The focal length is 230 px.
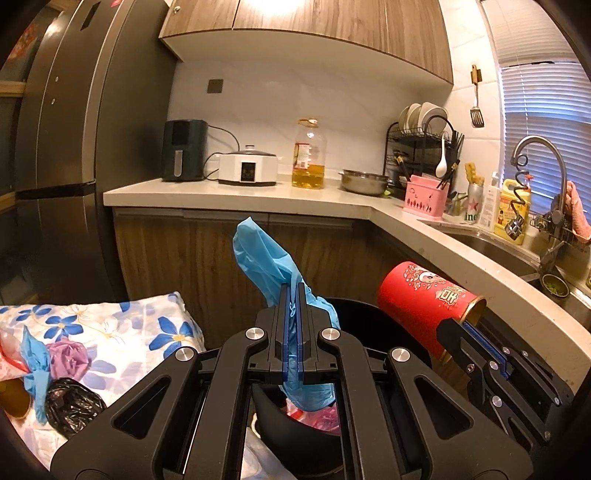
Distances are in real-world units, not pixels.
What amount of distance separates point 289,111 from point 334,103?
0.267m

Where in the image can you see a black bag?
(72, 404)

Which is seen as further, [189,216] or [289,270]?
[189,216]

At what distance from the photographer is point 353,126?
3.837 feet

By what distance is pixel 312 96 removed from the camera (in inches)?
43.13

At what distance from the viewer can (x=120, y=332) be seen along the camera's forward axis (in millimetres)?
275

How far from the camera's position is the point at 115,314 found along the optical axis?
313 millimetres

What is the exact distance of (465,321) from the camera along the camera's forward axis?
3.99 inches

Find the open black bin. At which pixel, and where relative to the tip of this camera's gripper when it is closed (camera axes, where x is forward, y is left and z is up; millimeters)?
(355,310), offset (197, -97, -83)

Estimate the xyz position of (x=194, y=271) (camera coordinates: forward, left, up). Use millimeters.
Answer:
(755, 356, -133)

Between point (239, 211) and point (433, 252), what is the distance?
1.865ft

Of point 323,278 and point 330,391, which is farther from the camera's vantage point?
point 323,278

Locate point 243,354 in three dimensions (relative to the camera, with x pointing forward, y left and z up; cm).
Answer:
(6.6, 1.6, -3.9)

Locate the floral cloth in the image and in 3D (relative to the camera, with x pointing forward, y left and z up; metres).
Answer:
(122, 332), at (0.277, 0.293, -0.169)

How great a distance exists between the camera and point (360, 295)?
80.7cm

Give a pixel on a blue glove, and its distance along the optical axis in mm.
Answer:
(266,255), 112 mm

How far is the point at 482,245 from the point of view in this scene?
0.609 meters

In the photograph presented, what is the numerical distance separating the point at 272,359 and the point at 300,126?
1080mm

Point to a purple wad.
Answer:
(68, 358)

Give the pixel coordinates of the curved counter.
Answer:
(425, 229)

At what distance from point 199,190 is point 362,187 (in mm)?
746

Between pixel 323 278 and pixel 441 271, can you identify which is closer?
pixel 441 271

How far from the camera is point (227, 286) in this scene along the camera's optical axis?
787 millimetres
